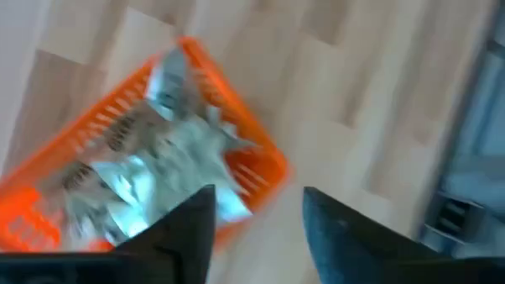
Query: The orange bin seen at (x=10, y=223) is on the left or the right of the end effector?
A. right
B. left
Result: B. left
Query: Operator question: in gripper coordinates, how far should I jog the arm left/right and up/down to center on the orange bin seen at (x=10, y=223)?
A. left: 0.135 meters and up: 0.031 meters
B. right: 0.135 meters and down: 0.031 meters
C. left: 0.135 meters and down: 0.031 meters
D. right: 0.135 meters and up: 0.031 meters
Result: C. left: 0.135 meters and down: 0.031 meters
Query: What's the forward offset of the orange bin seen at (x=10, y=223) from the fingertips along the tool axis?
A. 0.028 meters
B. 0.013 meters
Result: A. 0.028 meters
